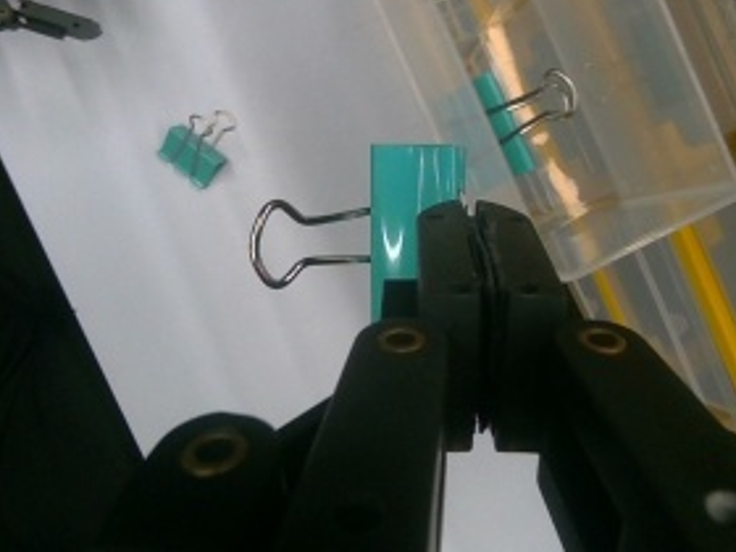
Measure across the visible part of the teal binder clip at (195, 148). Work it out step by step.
Real size ≈ 5.5 cm
Endpoints: (179, 169), (225, 111)
Size in pixels = √((225 − 179)² + (169 − 111)²) = 74 px
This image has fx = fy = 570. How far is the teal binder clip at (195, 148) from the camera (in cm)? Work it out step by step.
Depth = focal length × real size / size in pixels = 570 × 5.5 / 74 = 42.4 cm
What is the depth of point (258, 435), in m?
0.060
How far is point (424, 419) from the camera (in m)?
0.060
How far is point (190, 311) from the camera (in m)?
0.421
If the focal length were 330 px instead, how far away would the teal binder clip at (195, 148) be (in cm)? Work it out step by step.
Depth = focal length × real size / size in pixels = 330 × 5.5 / 74 = 24.5 cm
